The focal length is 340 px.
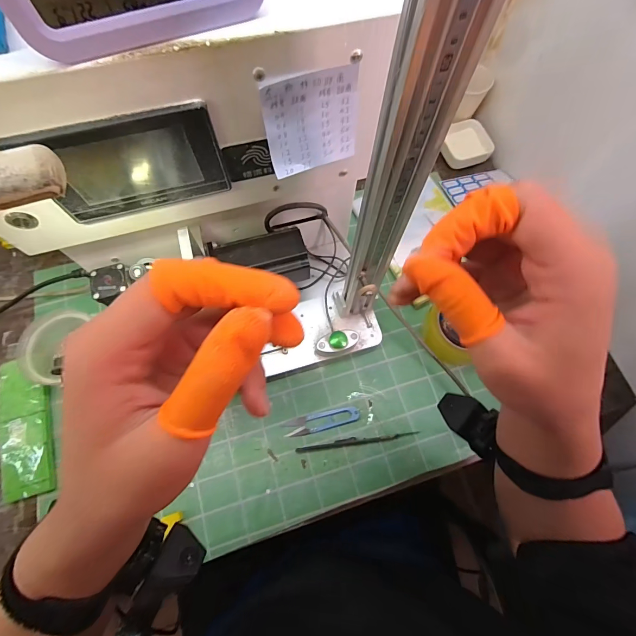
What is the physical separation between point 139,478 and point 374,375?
0.39m

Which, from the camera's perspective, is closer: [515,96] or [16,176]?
[16,176]

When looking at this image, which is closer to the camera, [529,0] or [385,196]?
[385,196]

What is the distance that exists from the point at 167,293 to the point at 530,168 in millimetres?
606

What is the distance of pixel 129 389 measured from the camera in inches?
5.46

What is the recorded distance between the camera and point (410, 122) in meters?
0.20

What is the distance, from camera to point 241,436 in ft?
1.52

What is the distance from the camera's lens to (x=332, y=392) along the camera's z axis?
483mm

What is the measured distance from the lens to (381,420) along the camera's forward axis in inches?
18.42

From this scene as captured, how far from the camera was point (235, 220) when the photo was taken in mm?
425

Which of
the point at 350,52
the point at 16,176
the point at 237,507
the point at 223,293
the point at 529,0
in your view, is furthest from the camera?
the point at 529,0

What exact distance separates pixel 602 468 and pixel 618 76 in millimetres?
441

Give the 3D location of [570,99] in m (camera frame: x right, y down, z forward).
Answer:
(0.335, -0.291, 0.458)

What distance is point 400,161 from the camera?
22.4 cm

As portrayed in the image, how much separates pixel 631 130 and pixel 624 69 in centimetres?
6.8

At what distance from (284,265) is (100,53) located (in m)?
0.25

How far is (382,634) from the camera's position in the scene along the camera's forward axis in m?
0.43

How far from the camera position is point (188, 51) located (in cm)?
21.1

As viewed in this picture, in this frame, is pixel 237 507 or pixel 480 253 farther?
pixel 237 507

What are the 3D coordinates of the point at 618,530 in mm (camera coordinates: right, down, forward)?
(247, 174, 282)

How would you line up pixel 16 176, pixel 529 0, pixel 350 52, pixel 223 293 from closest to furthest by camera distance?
pixel 223 293 < pixel 16 176 < pixel 350 52 < pixel 529 0

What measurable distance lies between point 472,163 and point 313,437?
0.53 meters

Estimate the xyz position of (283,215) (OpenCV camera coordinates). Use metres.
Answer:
(-0.045, -0.132, 0.445)
